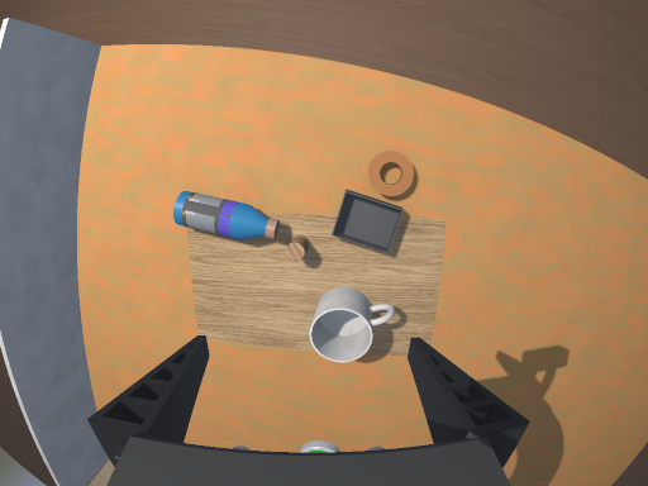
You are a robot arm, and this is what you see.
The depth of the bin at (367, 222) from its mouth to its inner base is 0.025 m.
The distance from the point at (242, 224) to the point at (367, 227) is 0.183 m.
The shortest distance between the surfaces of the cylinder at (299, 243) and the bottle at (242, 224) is 0.022 m.
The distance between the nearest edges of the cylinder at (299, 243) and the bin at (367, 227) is 0.040 m.
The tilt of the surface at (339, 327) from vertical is 89 deg.
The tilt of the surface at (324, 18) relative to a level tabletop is 0 deg.
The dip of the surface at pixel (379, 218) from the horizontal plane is 0 deg.
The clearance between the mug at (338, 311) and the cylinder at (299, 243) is 0.072 m.
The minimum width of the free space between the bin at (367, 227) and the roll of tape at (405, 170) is 0.010 m.
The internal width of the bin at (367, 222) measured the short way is 0.063 m.
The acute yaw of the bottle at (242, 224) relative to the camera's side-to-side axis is 12 deg.
